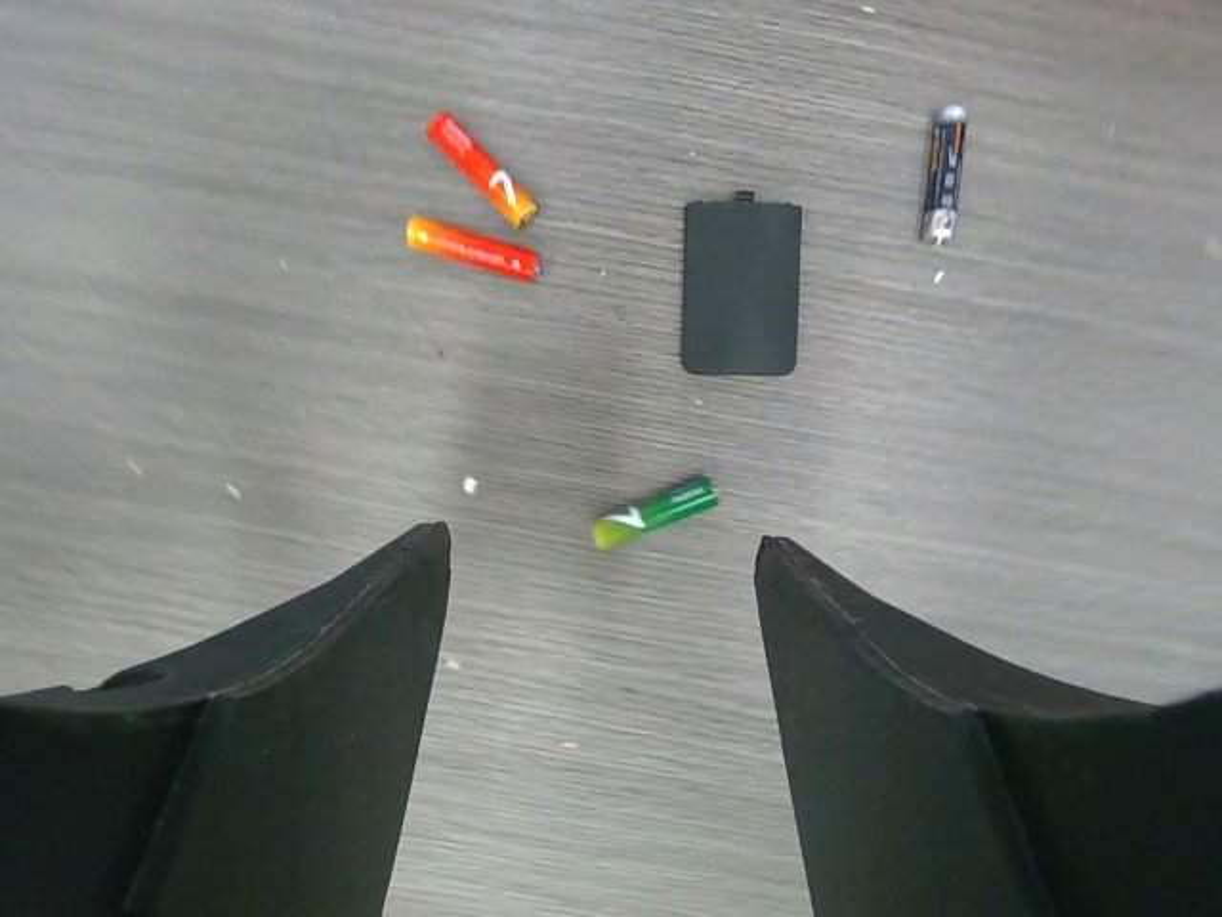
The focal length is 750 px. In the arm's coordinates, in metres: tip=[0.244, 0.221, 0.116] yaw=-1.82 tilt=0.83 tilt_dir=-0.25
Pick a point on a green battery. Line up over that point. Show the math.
Green battery: at (655, 509)
Going straight down, the gripper lands at: (606, 497)
Offset right in the picture: about 0.016 m
Offset up in the picture: about -0.003 m
Picture right, in the arm's axes = (cos(yaw), sin(yaw)) = (cos(-1.82), sin(-1.82)) = (-0.247, -0.969)
Picture up, in the arm's axes = (-sin(yaw), cos(yaw)) = (0.969, -0.247)
Move = offset right * picture right + offset up * picture up = 0.016 * (-0.247, -0.969) + (-0.003) * (0.969, -0.247) = (-0.007, -0.015) m
Goal = tip + move = (0.244, 0.221) + (-0.007, -0.015) = (0.237, 0.206) m
Length of the move = sqrt((-0.007)^2 + (-0.015)^2) = 0.017 m
Already lined up (within 0.02 m)? 0.017 < 0.02, so yes
